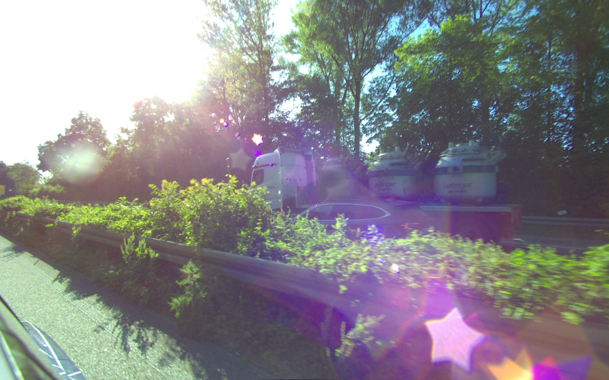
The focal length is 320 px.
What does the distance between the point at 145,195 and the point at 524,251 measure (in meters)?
44.9

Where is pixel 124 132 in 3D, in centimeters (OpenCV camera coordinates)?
(-2574, -809, 4654)

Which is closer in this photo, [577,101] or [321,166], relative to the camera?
[321,166]

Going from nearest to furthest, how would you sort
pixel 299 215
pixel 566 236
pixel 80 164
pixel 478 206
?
pixel 299 215
pixel 478 206
pixel 566 236
pixel 80 164

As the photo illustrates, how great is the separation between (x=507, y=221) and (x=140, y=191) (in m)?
44.9

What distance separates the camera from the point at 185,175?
3504cm

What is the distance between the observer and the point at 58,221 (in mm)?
8846

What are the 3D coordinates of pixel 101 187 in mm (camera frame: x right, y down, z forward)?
(-32452, -237, 51630)

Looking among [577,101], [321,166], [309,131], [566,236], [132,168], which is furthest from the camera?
[132,168]

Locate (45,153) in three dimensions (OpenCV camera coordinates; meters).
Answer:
(-47.90, -6.54, 59.68)

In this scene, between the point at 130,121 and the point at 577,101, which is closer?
the point at 577,101

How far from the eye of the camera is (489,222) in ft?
18.7

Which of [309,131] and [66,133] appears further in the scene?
[66,133]

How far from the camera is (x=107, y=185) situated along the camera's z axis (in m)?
48.7

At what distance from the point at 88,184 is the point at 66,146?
11428mm

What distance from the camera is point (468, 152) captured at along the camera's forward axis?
10.1 metres

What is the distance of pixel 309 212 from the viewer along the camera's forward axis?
4.74 metres

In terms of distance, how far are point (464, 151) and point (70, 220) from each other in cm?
1224

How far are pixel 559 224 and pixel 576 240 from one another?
0.60 metres

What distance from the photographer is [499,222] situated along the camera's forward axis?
5793 mm

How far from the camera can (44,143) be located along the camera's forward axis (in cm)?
6485

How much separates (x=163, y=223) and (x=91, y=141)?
211ft

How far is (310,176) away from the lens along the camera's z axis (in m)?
13.2
